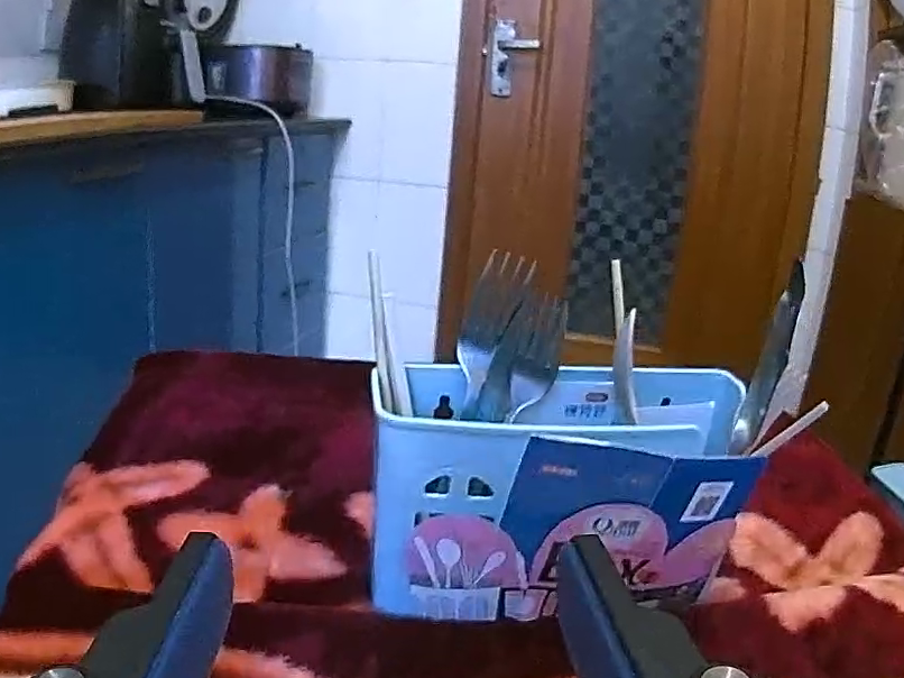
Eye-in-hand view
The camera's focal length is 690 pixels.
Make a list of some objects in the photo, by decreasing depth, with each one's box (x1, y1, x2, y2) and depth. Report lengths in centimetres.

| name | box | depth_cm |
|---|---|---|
| blue wall cabinet | [148, 140, 262, 351] | 109.1 |
| metal fork | [463, 294, 565, 423] | 32.8 |
| metal fork | [455, 251, 535, 404] | 31.9 |
| blue plastic cutlery basket | [371, 364, 745, 616] | 29.2 |

